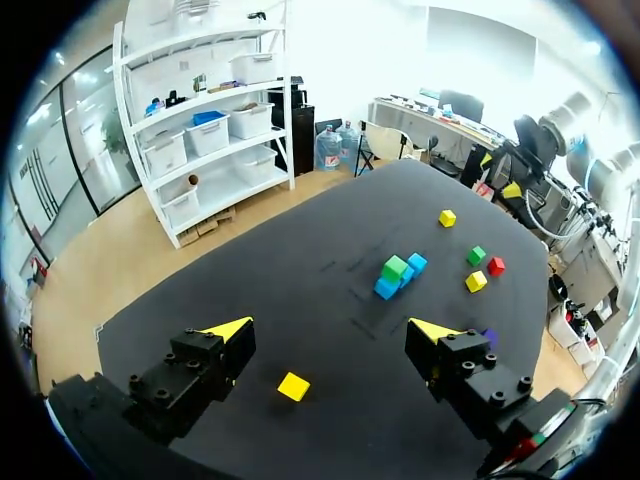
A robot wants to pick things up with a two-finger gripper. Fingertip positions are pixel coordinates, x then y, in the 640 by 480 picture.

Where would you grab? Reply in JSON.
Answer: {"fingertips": [[436, 212], [454, 231]]}

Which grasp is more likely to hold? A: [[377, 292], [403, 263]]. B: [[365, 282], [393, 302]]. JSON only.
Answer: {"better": "A", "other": "misses"}

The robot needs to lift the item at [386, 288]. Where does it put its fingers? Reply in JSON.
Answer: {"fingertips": [[373, 265], [408, 291]]}

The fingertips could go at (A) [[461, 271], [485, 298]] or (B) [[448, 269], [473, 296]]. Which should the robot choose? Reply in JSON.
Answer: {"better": "A", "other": "slips"}

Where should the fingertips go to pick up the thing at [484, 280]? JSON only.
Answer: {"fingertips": [[467, 271], [481, 298]]}

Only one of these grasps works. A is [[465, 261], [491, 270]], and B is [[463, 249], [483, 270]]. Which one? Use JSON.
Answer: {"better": "B", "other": "slips"}

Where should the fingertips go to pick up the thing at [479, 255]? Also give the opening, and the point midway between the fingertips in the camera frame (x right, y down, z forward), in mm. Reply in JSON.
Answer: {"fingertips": [[460, 252], [486, 262]], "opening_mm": 77, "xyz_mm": [335, 31, 405]}

